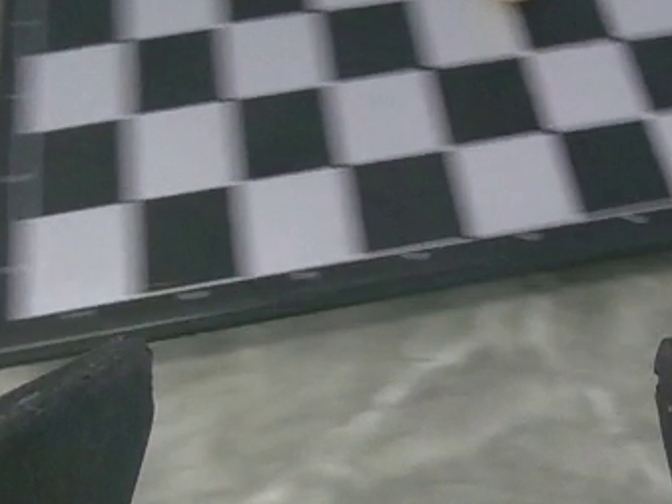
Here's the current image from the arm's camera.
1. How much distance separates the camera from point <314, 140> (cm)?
30.2
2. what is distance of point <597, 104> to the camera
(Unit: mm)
298
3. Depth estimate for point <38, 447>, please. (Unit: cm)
11.2
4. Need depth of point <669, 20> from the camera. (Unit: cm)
31.3
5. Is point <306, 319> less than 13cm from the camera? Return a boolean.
false
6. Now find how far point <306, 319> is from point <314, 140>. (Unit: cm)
6.2
